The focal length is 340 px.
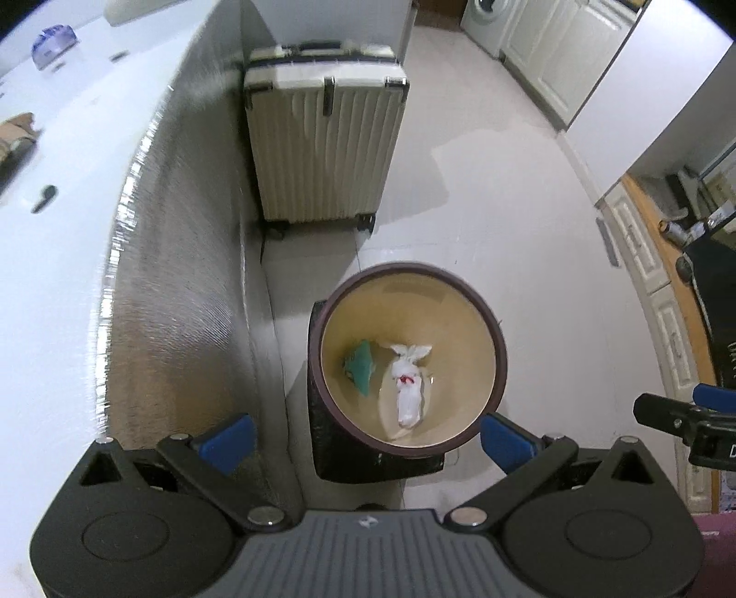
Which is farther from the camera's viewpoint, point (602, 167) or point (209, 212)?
point (602, 167)

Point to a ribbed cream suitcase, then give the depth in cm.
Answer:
(321, 152), 72.1 cm

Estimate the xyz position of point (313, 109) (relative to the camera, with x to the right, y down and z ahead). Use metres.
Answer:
(-0.110, -0.465, 0.589)

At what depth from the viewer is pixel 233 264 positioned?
497 mm

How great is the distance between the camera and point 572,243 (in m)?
1.177

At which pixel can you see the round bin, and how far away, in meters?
(409, 363), 0.635 meters

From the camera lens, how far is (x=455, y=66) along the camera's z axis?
5.039ft

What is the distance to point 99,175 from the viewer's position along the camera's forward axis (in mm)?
165

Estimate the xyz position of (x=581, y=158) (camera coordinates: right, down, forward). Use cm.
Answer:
(106.8, -88.1, 129.0)

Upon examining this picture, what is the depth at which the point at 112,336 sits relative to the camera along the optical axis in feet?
0.456

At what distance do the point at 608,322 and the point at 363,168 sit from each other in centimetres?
105.2

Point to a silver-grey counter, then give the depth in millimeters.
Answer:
(183, 275), 260 millimeters

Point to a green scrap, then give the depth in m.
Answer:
[361,365], 0.603 m

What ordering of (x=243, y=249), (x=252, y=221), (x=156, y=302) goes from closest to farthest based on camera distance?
(x=156, y=302), (x=243, y=249), (x=252, y=221)

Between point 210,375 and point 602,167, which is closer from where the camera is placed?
point 210,375

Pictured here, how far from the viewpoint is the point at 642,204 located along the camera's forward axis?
1011 millimetres

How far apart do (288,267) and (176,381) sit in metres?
0.802

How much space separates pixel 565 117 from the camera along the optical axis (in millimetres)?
1310

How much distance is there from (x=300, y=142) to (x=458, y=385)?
0.610 m

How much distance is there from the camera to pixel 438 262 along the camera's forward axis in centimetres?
105.4

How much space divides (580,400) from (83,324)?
1.228m
